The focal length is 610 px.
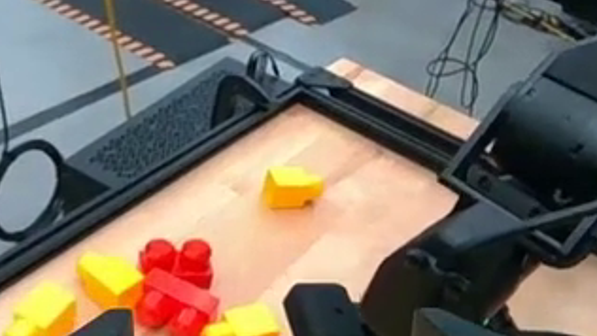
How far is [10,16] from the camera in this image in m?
2.54

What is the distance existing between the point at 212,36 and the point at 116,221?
236.5 cm

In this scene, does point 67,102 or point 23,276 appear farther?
point 67,102

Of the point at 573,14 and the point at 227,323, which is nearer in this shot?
the point at 227,323

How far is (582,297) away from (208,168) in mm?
413

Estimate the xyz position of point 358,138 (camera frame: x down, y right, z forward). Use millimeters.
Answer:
(-35, 73, 808)

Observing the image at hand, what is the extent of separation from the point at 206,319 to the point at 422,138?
44.8 centimetres

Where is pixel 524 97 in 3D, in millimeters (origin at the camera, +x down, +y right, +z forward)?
(-35, 115, 341)

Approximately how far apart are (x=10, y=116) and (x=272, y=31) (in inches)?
55.72

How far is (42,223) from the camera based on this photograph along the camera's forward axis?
5.159 ft

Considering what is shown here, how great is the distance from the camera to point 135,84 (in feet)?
7.76

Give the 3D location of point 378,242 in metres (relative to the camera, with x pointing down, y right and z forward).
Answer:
(0.079, 0.081, 0.649)

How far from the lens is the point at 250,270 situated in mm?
566

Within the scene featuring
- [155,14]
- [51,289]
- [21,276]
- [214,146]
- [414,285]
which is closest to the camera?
[414,285]

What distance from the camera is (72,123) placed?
2.04m

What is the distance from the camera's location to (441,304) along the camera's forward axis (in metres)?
0.31

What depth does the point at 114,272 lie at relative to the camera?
0.48 meters

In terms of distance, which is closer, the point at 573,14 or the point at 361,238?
the point at 361,238

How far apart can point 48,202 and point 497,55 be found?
247.0 centimetres

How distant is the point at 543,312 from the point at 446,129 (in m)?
0.32

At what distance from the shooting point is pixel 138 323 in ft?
1.58

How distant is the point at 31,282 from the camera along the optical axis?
479mm

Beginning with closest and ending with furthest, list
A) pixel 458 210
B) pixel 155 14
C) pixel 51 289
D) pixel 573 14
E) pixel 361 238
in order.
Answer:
pixel 458 210
pixel 51 289
pixel 361 238
pixel 573 14
pixel 155 14
